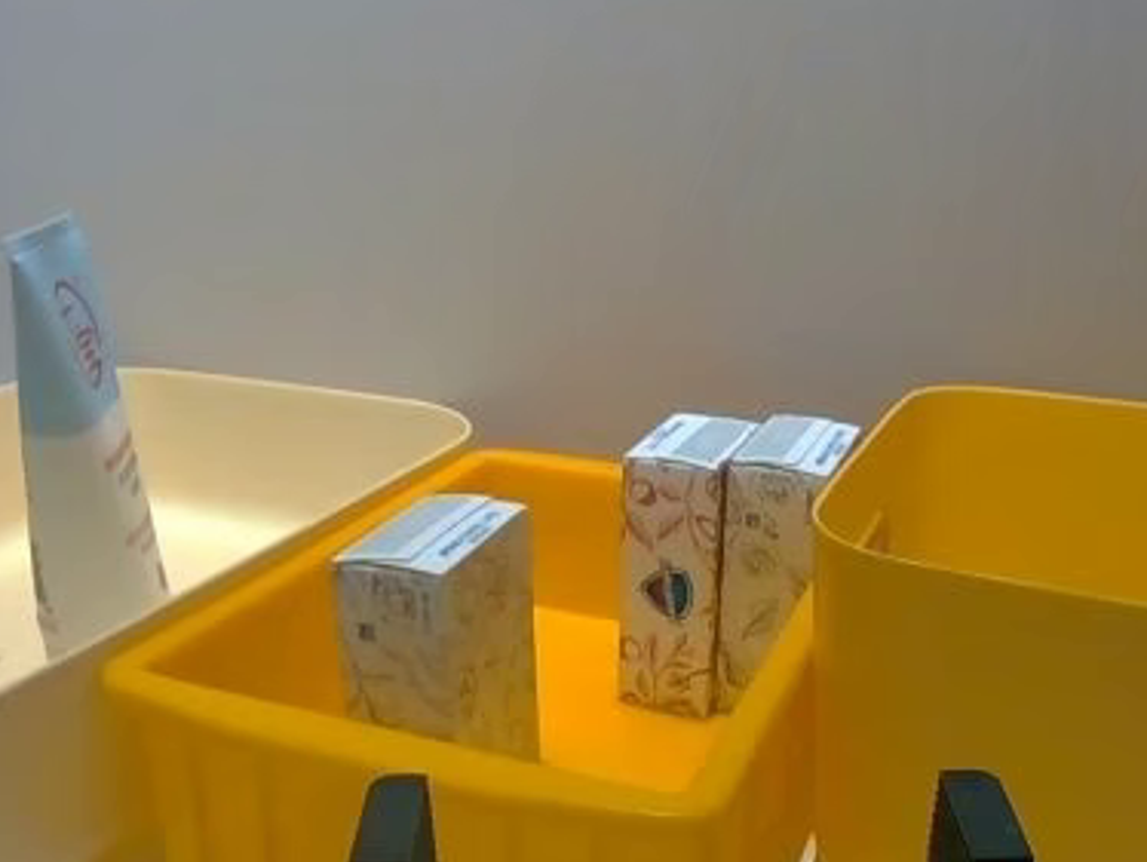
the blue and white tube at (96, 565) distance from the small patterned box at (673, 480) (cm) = 20.6
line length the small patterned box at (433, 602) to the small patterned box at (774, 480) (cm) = 14.2
